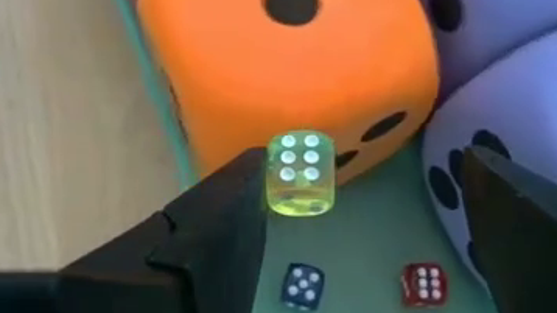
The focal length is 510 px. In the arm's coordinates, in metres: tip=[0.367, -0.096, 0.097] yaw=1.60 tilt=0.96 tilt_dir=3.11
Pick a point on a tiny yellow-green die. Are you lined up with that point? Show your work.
Tiny yellow-green die: pixel (301, 175)
Going straight down, the gripper lands at: (323, 278)
Error right in the picture ≈ -0.014 m
Error up in the picture ≈ -0.001 m
Picture right, in the arm's axes = (cos(yaw), sin(yaw)) = (cos(1.60), sin(1.60)) = (-0.029, 1.000)
Picture up, in the arm's axes = (-sin(yaw), cos(yaw)) = (-1.000, -0.029)
Move = error right × picture right + error up × picture up = -0.014 × (-0.029, 1.000) + (-0.001) × (-1.000, -0.029) = (0.001, -0.014) m
Target = tip + move = (0.367, -0.096) + (0.001, -0.014) = (0.368, -0.110) m
Length of the move = √(0.001² + (-0.014)²) = 0.014 m
Lined up (within 0.02 m)? 0.014 < 0.02, so yes
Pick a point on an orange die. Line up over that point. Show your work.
Orange die: pixel (280, 33)
Going straight down, the gripper lands at: (323, 278)
Error right in the picture ≈ -0.020 m
Error up in the picture ≈ 0.049 m
Picture right, in the arm's axes = (cos(yaw), sin(yaw)) = (cos(1.60), sin(1.60)) = (-0.029, 1.000)
Picture up, in the arm's axes = (-sin(yaw), cos(yaw)) = (-1.000, -0.029)
Move = error right × picture right + error up × picture up = -0.020 × (-0.029, 1.000) + 0.049 × (-1.000, -0.029) = (-0.048, -0.021) m
Target = tip + move = (0.367, -0.096) + (-0.048, -0.021) = (0.319, -0.117) m
Length of the move = √((-0.048)² + (-0.021)²) = 0.052 m
Already lined up (within 0.02 m)? 0.052 ≥ 0.02, so no
